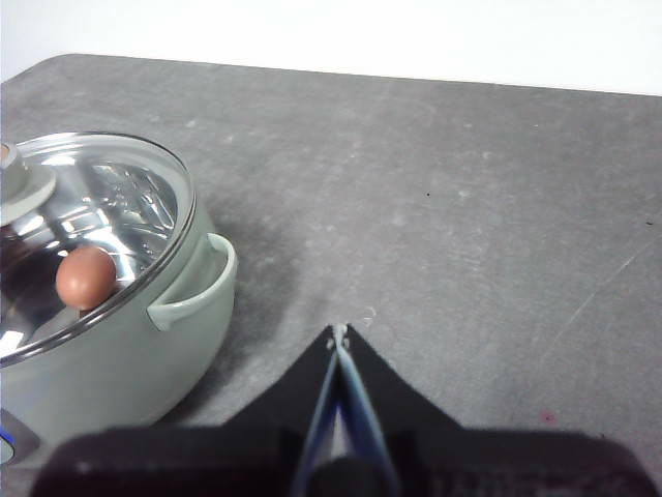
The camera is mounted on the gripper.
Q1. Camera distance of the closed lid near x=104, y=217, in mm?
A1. 424

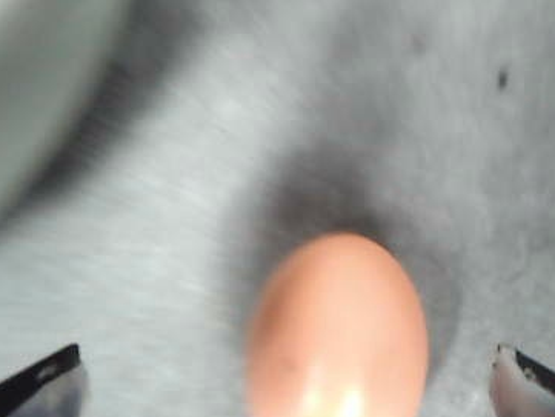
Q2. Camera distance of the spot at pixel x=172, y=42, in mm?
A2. 199

